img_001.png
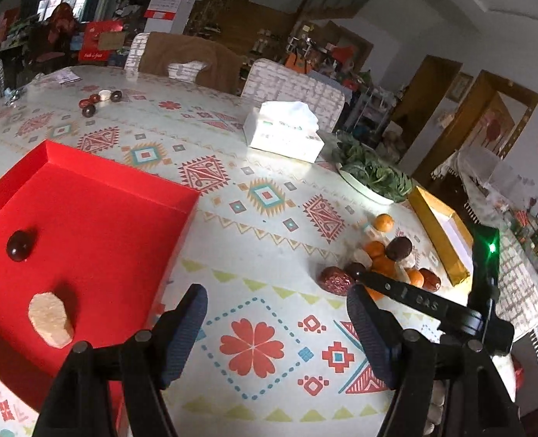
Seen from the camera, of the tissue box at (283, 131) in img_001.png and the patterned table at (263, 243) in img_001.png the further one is the tissue box.
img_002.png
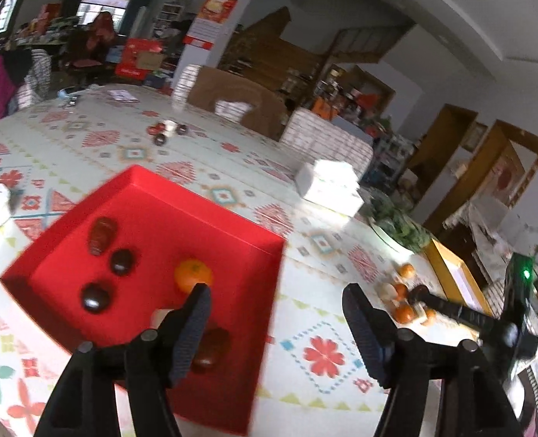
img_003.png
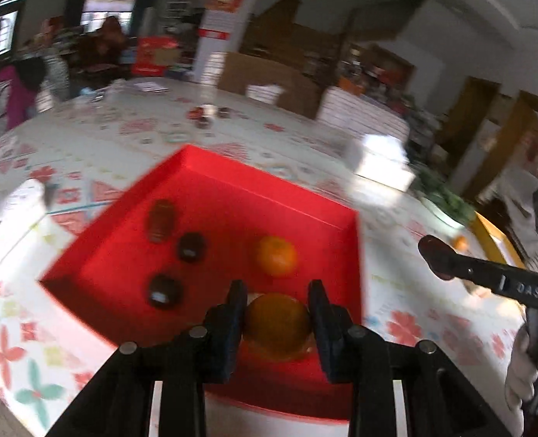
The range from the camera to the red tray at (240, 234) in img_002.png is 305 millimeters.
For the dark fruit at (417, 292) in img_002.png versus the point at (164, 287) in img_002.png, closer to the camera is the point at (164, 287) in img_002.png.
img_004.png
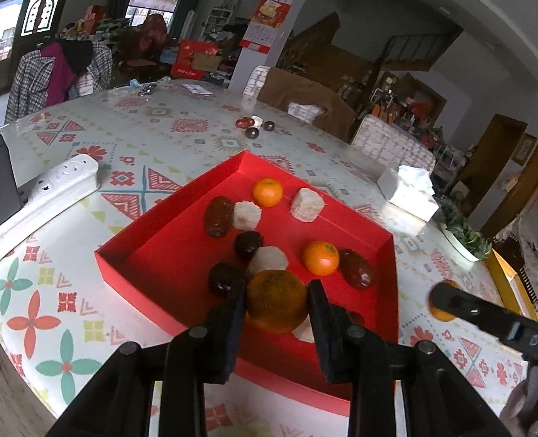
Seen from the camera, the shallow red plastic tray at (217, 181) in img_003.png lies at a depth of 289 millimeters.
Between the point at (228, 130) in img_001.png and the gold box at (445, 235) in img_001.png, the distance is 503 millimeters.
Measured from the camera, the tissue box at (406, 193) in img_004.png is 440 millimeters away.
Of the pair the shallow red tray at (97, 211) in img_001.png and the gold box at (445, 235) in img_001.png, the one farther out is the gold box.
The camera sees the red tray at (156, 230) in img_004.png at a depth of 194 millimeters.
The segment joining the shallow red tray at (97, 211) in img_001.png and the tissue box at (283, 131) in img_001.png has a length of 315 millimeters.
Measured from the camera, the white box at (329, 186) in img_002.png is 475 millimeters away.
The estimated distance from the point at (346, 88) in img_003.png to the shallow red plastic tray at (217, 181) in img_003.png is 2542 millimeters.
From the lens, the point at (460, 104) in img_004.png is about 3036 millimeters away.
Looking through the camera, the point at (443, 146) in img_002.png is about 2736 millimeters away.
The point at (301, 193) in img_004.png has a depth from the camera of 277 millimeters.
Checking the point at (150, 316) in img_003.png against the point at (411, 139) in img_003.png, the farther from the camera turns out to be the point at (411, 139) in img_003.png.
